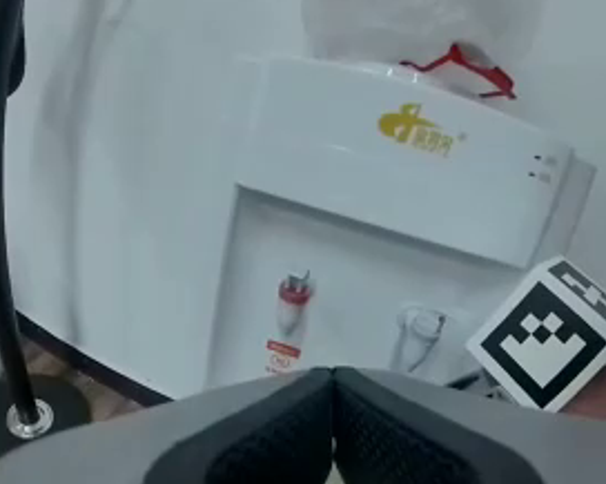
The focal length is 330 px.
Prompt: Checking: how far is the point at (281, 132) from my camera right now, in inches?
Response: 10.1 inches

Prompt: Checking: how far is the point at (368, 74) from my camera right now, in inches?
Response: 8.9 inches

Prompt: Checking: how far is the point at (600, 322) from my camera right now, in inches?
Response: 5.7 inches

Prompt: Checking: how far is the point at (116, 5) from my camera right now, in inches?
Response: 20.4 inches

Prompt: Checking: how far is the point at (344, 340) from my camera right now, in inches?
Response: 13.2 inches

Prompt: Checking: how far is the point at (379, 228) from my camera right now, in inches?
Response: 11.1 inches

